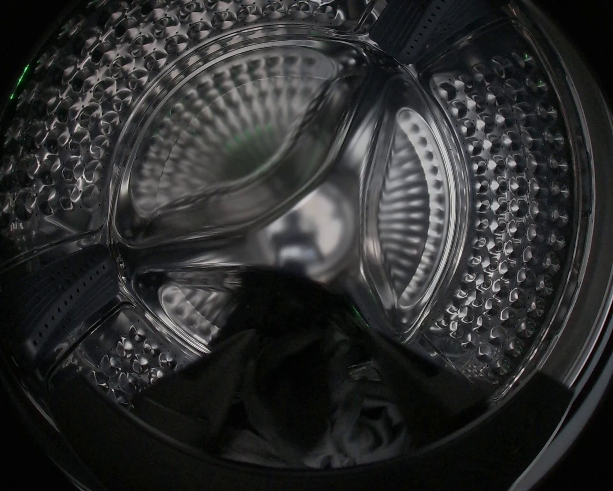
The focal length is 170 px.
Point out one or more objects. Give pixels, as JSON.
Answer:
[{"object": "drum", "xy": [498, 192]}]

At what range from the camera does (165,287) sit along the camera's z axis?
17.0 centimetres
